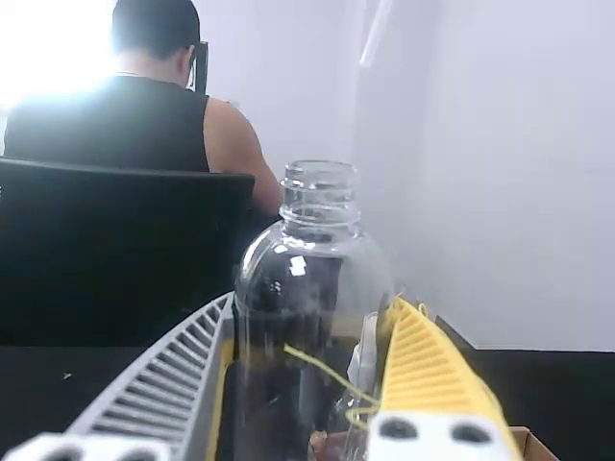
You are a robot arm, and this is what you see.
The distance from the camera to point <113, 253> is 653 millimeters.
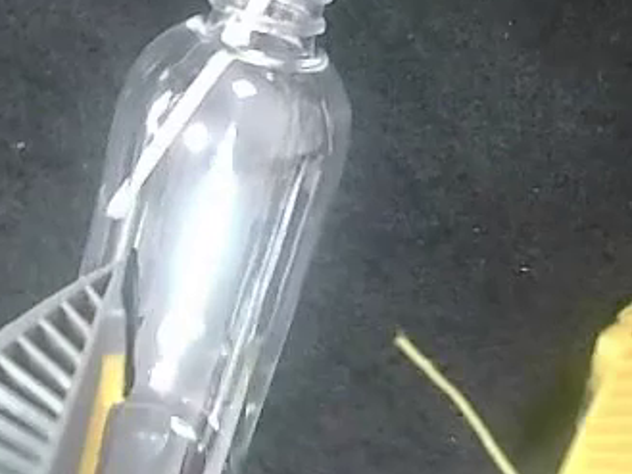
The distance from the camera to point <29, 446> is 95 millimeters.
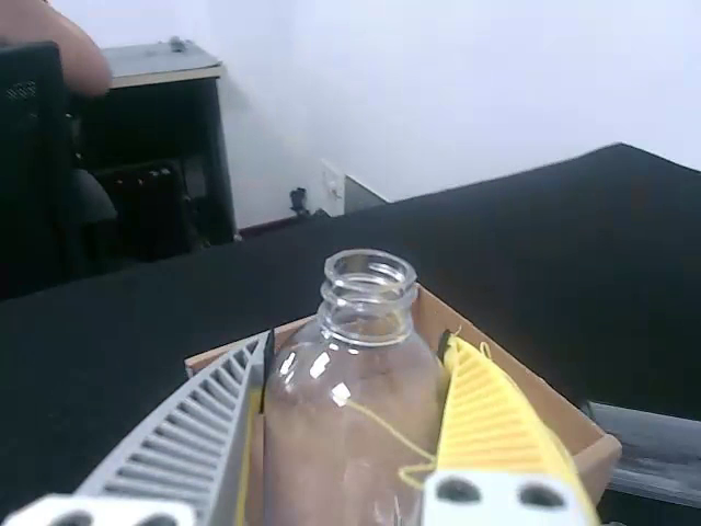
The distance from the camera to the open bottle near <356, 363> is 108 millimeters.
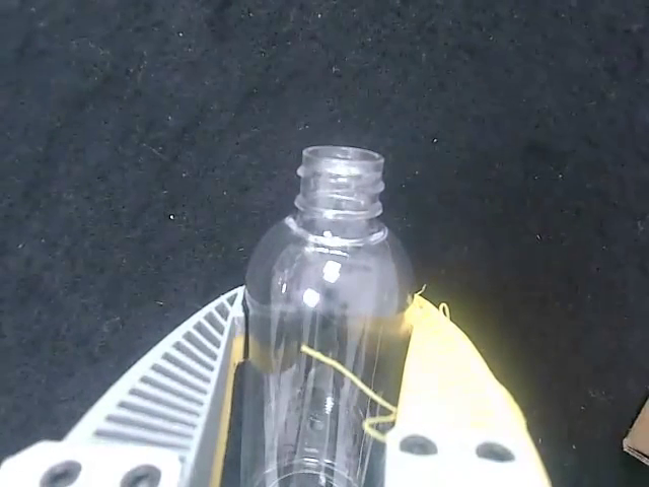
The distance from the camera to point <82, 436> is 78 millimeters.
